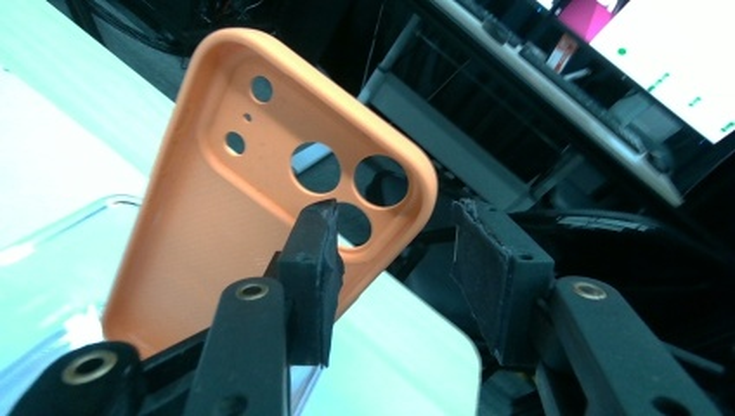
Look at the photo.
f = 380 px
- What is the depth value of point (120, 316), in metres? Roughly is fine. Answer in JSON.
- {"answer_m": 0.14}
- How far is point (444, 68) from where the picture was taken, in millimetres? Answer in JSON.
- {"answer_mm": 1541}
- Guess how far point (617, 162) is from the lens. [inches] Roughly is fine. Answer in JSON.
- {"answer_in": 32}
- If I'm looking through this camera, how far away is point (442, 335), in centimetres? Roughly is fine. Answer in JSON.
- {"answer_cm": 33}
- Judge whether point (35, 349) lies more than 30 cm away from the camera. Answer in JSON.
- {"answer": false}
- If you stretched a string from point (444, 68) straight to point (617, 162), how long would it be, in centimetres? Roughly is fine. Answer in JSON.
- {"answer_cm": 90}
